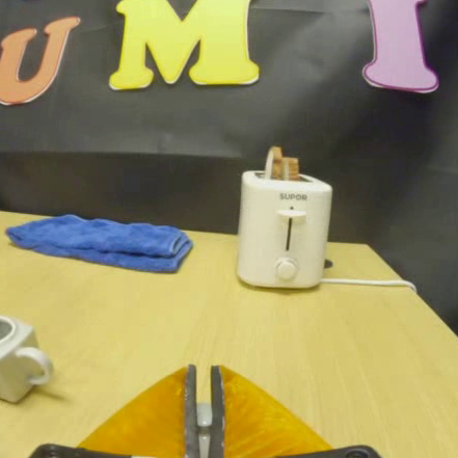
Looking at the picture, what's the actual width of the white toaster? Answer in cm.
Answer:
roughly 12.5 centimeters
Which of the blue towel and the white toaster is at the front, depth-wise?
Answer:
the white toaster
